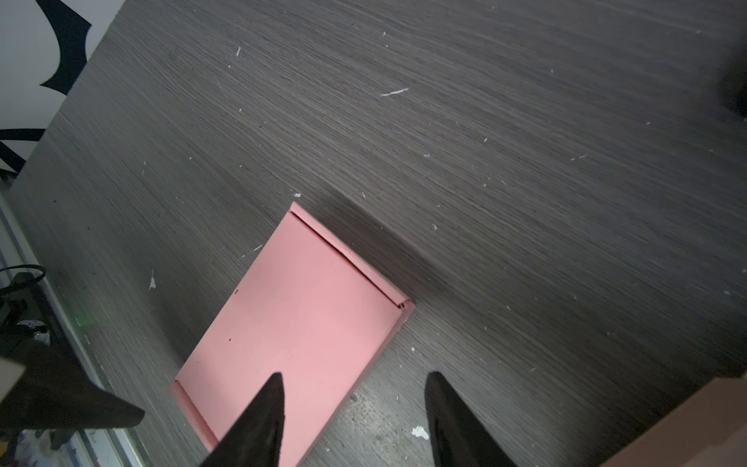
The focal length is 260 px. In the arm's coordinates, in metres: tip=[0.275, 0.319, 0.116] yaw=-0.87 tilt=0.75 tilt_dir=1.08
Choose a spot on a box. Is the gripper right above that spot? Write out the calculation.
Box: pixel (298, 323)
Where the gripper would land: (399, 341)
Error right in the image: about -0.057 m
Error up in the image: about 0.014 m
Image right, in the arm's axes = (cos(yaw), sin(yaw)) = (cos(-0.87), sin(-0.87)) = (0.645, -0.764)
Image up, in the arm's axes = (-sin(yaw), cos(yaw)) = (0.764, 0.645)
Move = error right * image right + error up * image up = -0.057 * (0.645, -0.764) + 0.014 * (0.764, 0.645) = (-0.026, 0.053) m
Target = tip + move = (0.275, 0.319) + (-0.026, 0.053) = (0.249, 0.372) m
Distance to move = sqrt((-0.026)^2 + 0.053^2) = 0.059 m
Lined up (within 0.02 m)? 0.059 >= 0.02, so no
